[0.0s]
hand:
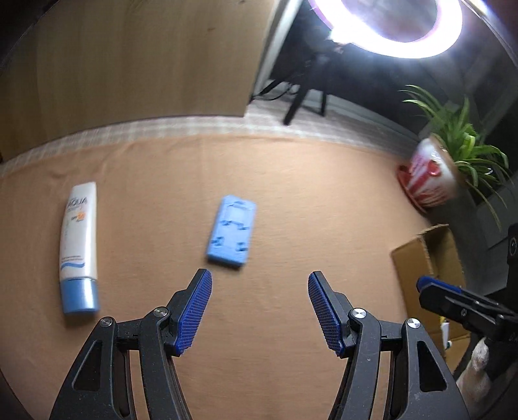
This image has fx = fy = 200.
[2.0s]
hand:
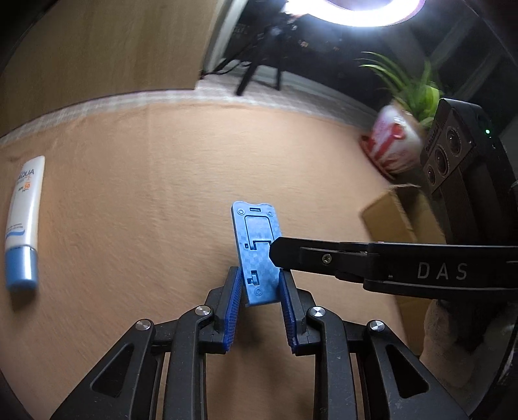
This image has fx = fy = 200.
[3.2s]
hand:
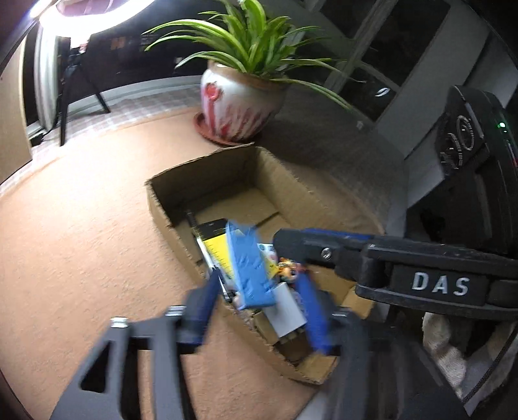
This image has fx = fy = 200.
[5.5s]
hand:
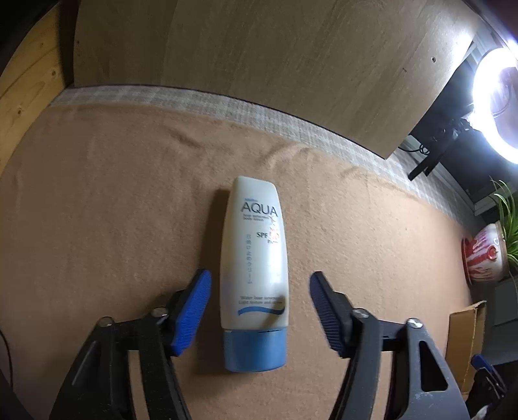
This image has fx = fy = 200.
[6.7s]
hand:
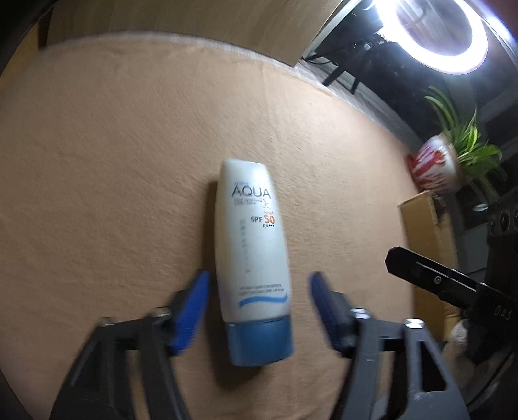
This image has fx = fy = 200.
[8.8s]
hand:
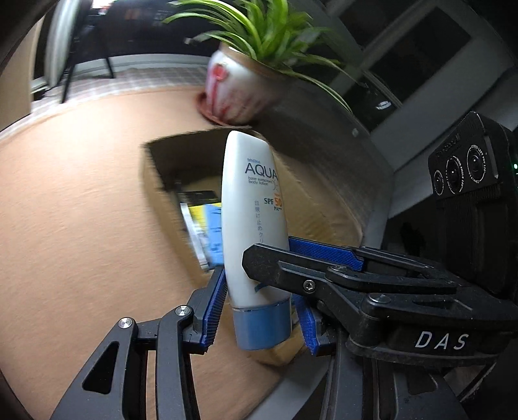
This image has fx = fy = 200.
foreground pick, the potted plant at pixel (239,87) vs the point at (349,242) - the potted plant at pixel (239,87)
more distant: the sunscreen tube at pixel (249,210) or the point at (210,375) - the point at (210,375)
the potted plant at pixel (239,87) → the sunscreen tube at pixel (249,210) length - 266 millimeters
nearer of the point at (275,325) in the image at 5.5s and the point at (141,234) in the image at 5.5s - the point at (275,325) in the image at 5.5s
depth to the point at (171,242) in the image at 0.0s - 186 millimeters
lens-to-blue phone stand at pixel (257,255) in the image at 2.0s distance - 133 millimeters
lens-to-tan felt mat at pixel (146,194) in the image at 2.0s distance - 161 millimeters
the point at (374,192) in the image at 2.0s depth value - 328 millimeters
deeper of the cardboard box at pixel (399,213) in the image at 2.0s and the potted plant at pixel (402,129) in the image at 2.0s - the potted plant
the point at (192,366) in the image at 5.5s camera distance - 107 millimeters
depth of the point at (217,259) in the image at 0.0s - 192 millimeters
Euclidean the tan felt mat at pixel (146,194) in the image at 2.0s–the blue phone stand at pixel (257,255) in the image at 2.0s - 117 millimeters
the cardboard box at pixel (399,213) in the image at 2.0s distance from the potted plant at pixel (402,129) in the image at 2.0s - 218 millimeters
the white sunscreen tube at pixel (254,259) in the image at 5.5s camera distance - 126 millimeters
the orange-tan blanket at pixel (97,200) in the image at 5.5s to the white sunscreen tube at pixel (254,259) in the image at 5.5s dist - 140 millimeters
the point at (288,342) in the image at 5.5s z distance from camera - 135 millimeters
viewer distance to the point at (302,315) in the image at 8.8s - 81 millimeters
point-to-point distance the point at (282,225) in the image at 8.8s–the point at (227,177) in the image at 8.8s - 43 millimeters
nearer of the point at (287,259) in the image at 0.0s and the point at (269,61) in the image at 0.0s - the point at (287,259) in the image at 0.0s
